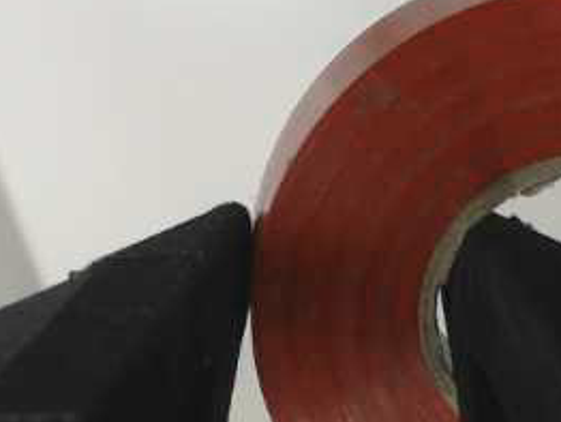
Of the spot at pixel (x=101, y=142) and the spot at pixel (x=285, y=279), nearest the camera position is the spot at pixel (x=285, y=279).
The spot at pixel (x=123, y=240) is at a depth of 0.321 m.
The distance from the camera to the spot at pixel (x=444, y=249) comes out to 0.144 m.
